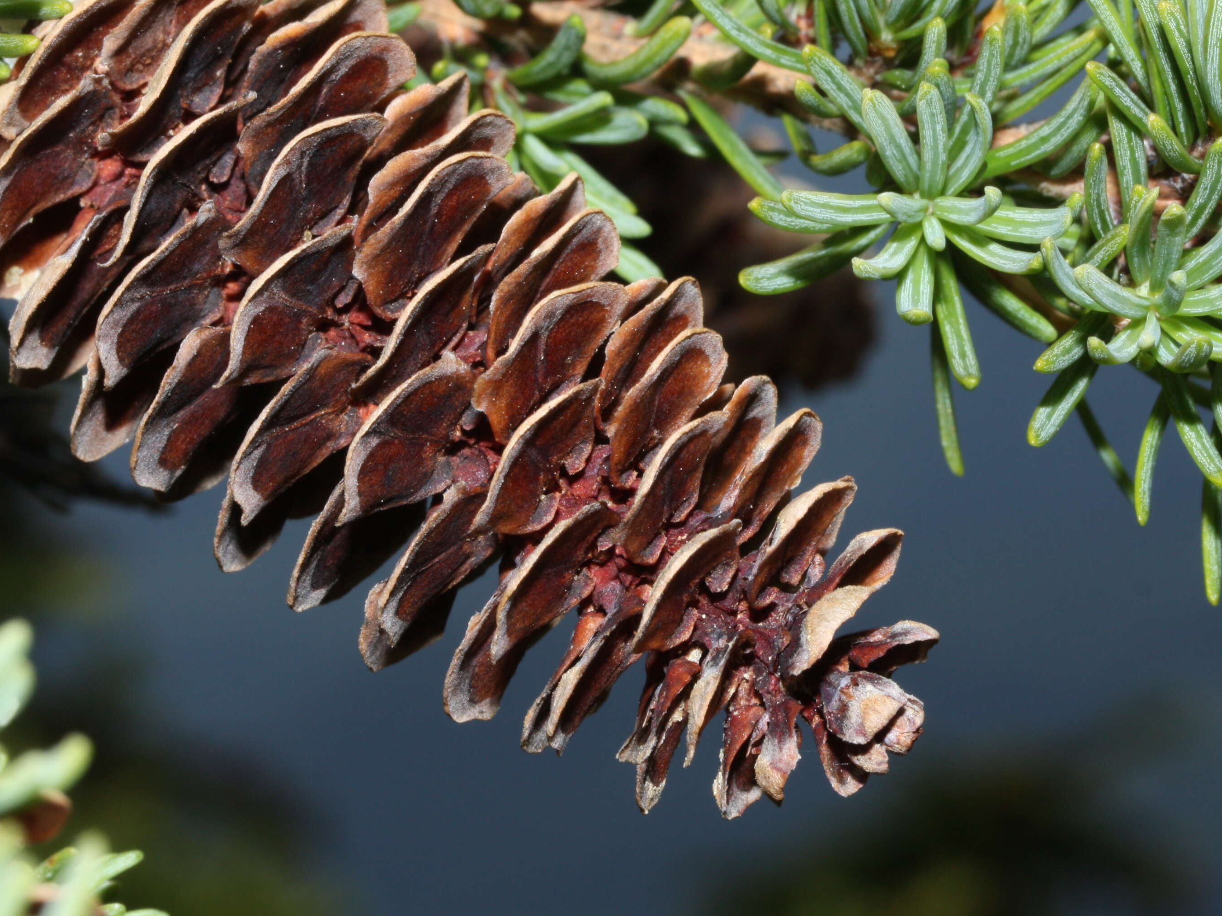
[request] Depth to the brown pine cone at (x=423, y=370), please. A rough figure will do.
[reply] 9 centimetres, roughly.
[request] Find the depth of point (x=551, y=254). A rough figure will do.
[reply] Point (x=551, y=254) sits about 10 centimetres away.
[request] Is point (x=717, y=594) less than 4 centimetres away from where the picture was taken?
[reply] No
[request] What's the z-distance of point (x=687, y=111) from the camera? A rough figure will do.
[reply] 12 centimetres, roughly.
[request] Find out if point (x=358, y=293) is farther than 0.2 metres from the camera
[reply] No
